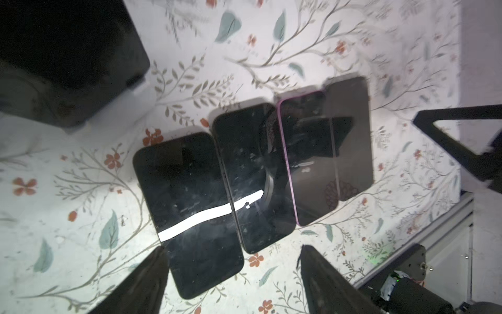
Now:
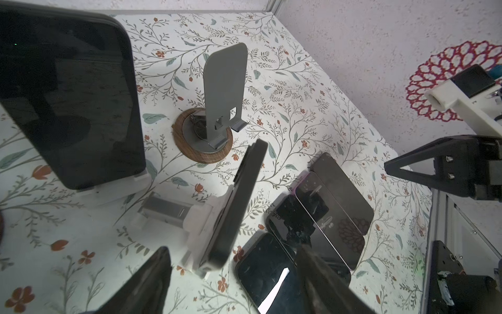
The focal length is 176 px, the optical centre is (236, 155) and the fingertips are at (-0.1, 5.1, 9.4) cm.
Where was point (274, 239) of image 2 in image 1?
[212, 145]
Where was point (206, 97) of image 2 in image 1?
out of view
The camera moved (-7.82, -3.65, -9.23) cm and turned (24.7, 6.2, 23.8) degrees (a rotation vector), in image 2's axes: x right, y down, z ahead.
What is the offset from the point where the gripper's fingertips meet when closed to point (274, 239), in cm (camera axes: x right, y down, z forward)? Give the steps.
Match in image 1: (212, 145)
Lens distortion: small
Corrected for the turn = (212, 145) rotated by (-24.7, -6.2, -23.8) degrees = (204, 239)
Parallax in x = 204 - 274 = -70 px
Pixels from centre = 204 - 236 = -32 px
Depth = (focal length * move right - pixels from centre * move ahead) / parallax = (176 * (-7.82) - (-32) * (-9.23)) / (-70) = (-1376.32 - 295.36) / (-70) = -1671.68 / (-70) = 23.9 cm
Right of the camera ~ 5.2 cm
Down from the camera ~ 10.7 cm
Offset = (right, down, depth) - fingertips = (5.2, 10.7, 23.9) - (-0.1, 5.1, 9.4) = (5.3, 5.6, 14.5) cm
Between the fingers? no
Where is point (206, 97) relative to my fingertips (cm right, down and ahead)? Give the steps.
Match in image 1: out of view, so can't triangulate
Depth ~ 17.1 cm
Right of the camera ~ -2.9 cm
Down from the camera ~ -5.3 cm
Offset = (right, down, depth) - fingertips = (-2.9, -5.3, 17.1) - (-0.1, 5.1, 9.4) = (-2.8, -10.4, 7.7) cm
Between the fingers? no
